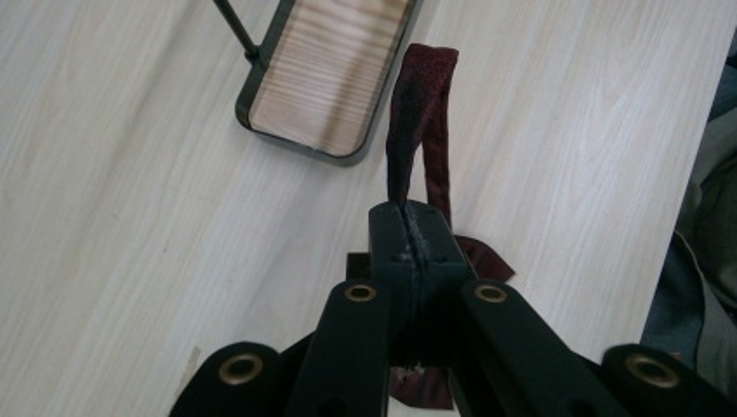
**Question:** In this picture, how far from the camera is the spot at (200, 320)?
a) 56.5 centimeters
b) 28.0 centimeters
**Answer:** b)

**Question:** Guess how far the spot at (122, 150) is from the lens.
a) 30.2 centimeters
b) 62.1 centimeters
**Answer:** a)

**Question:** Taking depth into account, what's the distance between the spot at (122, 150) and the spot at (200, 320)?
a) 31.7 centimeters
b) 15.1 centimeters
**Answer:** b)

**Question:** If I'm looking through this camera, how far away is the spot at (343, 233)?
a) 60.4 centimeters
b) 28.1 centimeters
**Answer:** b)

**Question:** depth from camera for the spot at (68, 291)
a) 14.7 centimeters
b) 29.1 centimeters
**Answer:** b)

